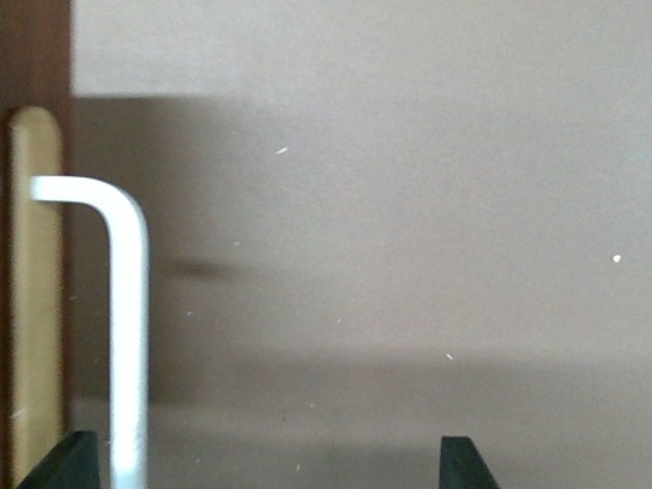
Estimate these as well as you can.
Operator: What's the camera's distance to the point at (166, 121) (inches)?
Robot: Around 12.4 inches
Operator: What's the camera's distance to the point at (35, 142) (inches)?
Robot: Around 6.5 inches
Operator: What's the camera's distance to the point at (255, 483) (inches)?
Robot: Around 12.8 inches
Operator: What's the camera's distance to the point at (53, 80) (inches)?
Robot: Around 7.2 inches
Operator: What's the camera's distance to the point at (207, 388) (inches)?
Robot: Around 12.7 inches
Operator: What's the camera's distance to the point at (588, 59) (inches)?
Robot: Around 12.6 inches
